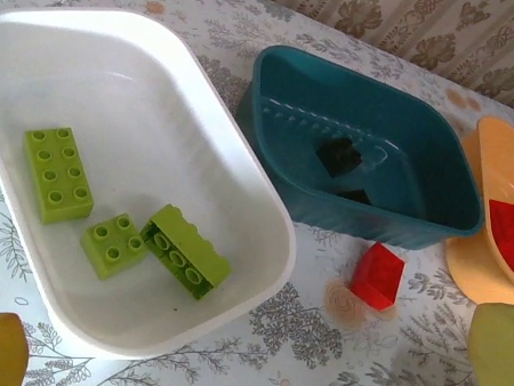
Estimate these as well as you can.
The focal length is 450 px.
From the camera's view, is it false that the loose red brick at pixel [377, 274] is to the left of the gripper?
yes
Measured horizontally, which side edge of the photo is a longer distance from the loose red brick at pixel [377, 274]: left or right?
left
